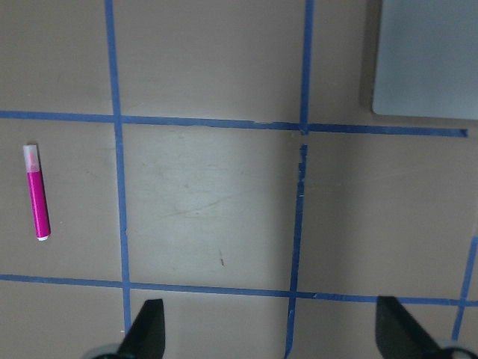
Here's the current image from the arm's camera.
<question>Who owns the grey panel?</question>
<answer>Can't tell from the photo.</answer>
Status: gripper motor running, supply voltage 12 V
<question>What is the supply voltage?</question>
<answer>12 V</answer>
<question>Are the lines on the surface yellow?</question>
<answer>No, the lines are blue.</answer>
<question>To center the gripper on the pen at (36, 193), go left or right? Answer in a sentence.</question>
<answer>From the hand's current position, the pen at (36, 193) is to the left.</answer>
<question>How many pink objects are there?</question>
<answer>There is one pink object.</answer>
